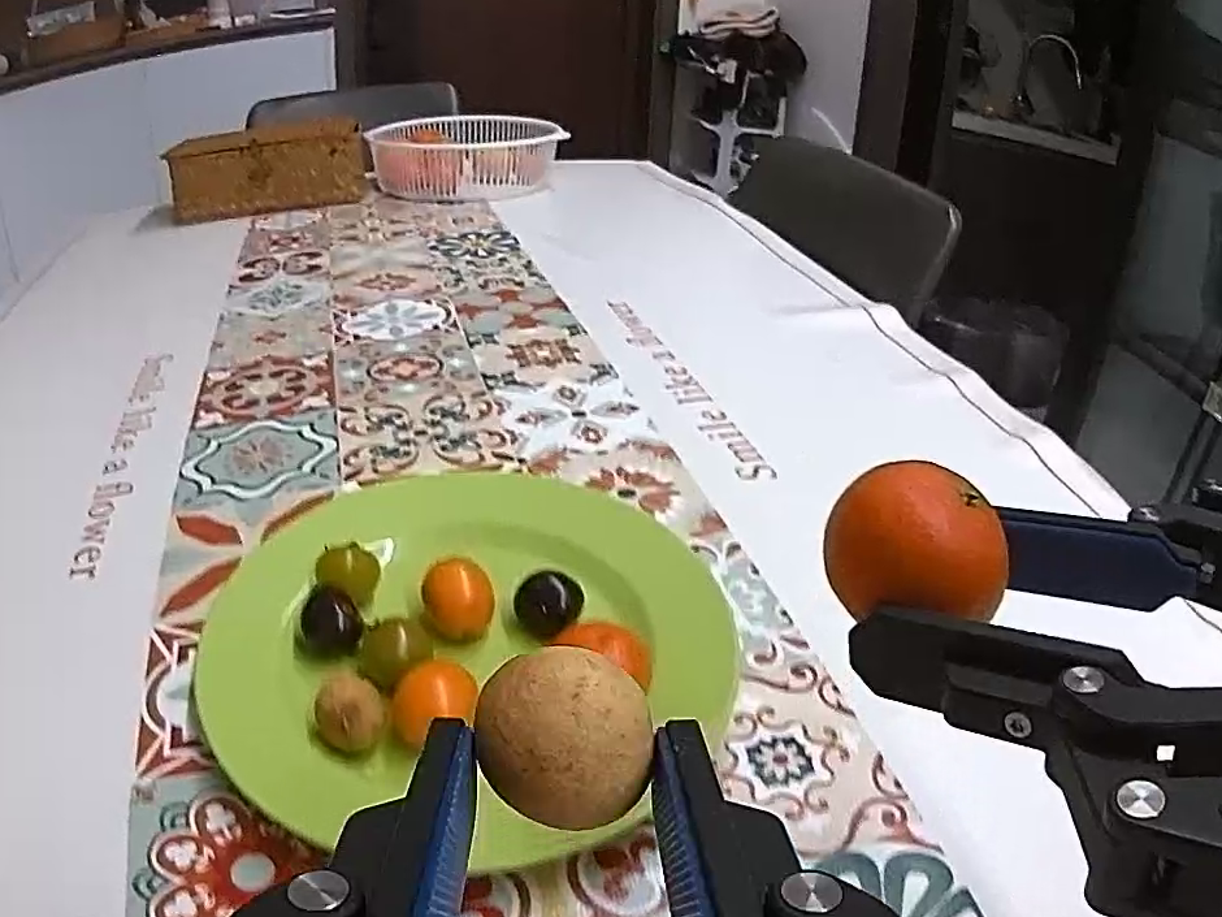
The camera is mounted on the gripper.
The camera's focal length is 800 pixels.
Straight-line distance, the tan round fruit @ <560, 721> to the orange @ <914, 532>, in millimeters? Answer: About 76 millimeters.
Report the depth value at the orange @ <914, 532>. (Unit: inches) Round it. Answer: Looks like 5 inches.
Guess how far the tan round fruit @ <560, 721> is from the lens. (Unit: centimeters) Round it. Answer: About 11 centimeters.
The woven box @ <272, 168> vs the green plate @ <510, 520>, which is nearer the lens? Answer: That would be the green plate.
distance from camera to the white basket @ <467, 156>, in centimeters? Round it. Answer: Its depth is about 88 centimeters.
